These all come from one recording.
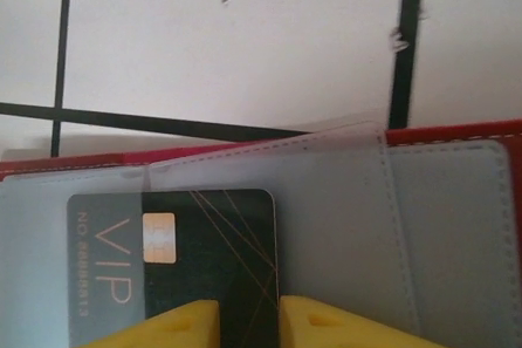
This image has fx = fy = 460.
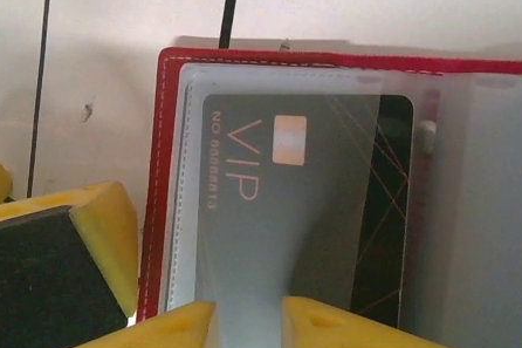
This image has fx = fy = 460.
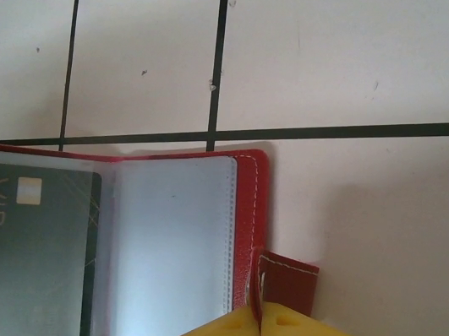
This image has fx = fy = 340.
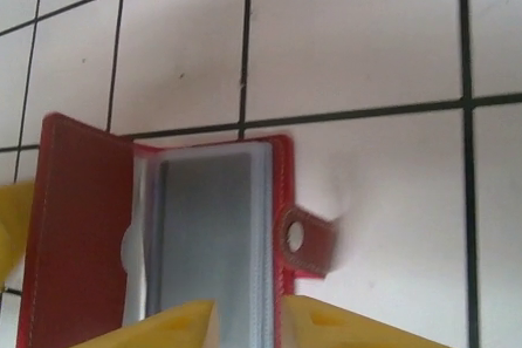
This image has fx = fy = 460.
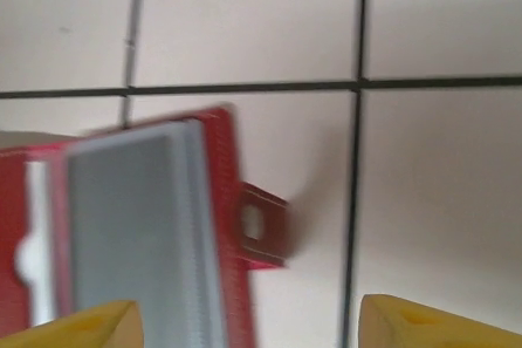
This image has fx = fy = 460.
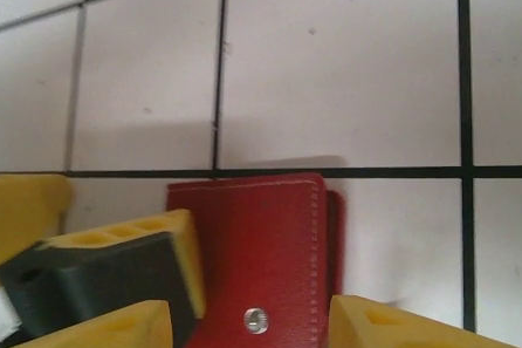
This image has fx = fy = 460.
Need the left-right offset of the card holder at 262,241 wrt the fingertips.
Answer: About 0.006 m to the right.
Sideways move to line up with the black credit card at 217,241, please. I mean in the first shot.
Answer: About 0.007 m to the left, I think.
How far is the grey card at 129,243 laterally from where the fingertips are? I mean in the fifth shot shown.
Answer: Something like 0.045 m to the left.
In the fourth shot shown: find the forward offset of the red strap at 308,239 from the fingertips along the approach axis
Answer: Roughly 0.074 m ahead of the tips.
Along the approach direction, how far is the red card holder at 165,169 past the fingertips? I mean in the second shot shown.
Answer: Approx. 0.052 m.
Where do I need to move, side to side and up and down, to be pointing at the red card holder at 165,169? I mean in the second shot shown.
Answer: Needs 0.024 m to the left and 0.007 m up to point at the red card holder at 165,169.
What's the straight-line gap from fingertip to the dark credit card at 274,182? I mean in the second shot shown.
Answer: Roughly 0.031 m.
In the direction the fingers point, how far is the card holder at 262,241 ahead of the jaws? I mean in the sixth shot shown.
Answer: Approx. 0.067 m.
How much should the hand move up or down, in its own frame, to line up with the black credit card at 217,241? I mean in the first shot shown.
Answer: You need 0.013 m up.
